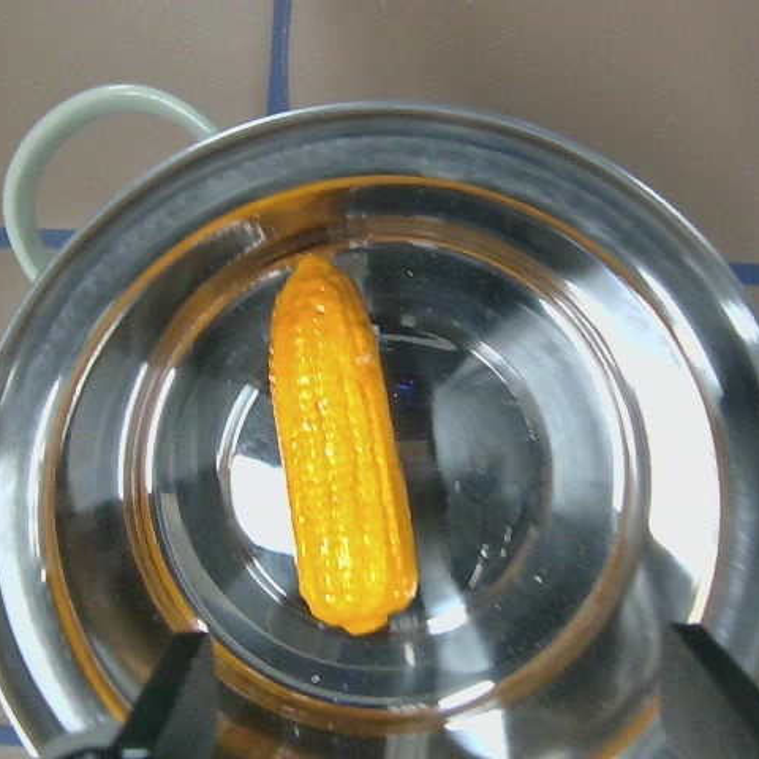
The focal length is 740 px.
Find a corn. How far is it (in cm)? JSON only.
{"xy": [331, 402], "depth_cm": 26.4}
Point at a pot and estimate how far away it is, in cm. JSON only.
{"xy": [601, 441], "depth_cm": 28.9}
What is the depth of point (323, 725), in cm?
28.5
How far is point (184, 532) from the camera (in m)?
0.30
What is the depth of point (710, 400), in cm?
22.0
